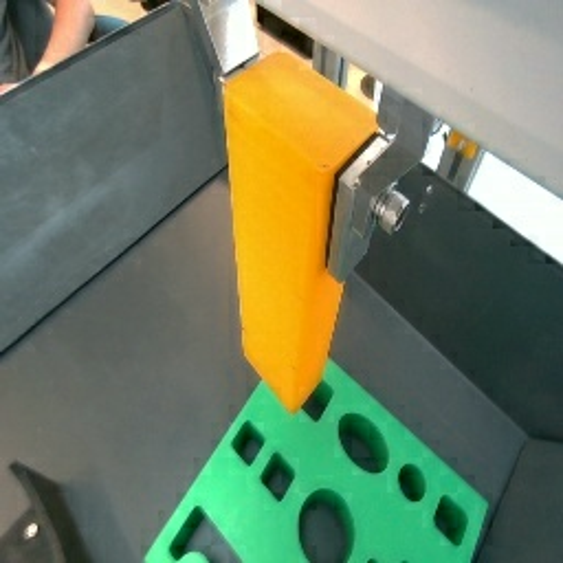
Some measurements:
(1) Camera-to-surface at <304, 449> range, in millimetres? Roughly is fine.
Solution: 350 mm.
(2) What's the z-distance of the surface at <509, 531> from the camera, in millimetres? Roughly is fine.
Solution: 342 mm.
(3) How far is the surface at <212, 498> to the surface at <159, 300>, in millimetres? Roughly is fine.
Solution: 237 mm.
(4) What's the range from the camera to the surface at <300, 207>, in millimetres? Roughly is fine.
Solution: 122 mm.
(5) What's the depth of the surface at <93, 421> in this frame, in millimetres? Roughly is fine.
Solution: 417 mm.
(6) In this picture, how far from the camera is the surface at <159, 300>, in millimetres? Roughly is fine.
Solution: 493 mm.
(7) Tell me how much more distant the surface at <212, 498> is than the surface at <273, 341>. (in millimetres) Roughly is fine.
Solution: 139 mm.
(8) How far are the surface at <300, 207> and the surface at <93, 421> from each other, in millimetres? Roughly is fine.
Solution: 404 mm.
